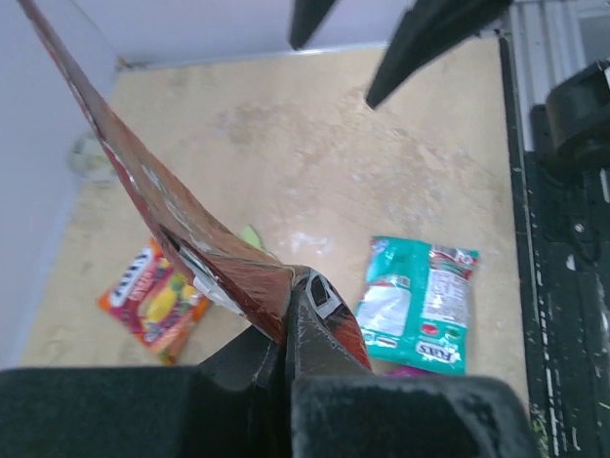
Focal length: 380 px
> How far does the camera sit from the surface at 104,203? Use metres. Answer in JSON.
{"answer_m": 0.649}
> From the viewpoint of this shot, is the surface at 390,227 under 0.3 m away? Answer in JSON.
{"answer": false}
